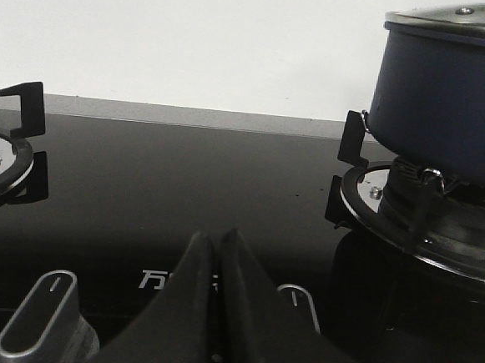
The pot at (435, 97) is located 20 cm from the end effector's fingertips.
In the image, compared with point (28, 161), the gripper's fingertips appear lower.
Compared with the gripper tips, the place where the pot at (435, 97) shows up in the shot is higher.
